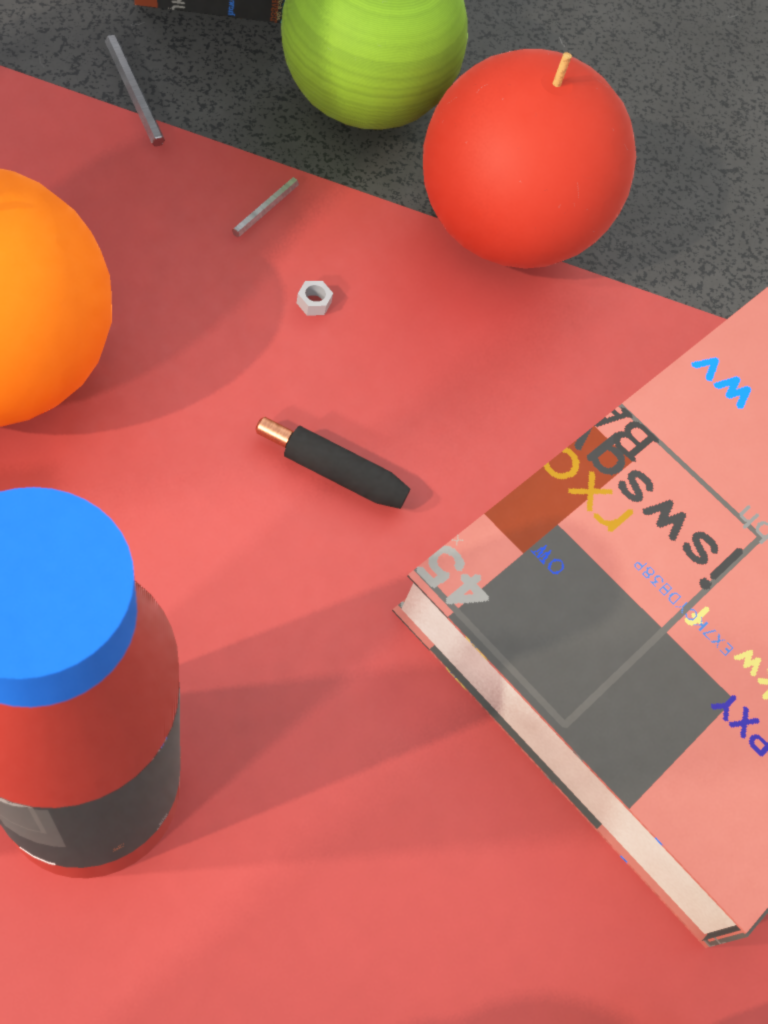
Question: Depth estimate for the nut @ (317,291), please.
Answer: roughly 13.7 inches

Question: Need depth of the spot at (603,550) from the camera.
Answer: roughly 11.6 inches

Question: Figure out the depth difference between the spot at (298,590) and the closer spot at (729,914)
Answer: roughly 1.8 inches

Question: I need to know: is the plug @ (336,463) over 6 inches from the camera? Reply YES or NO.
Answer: YES

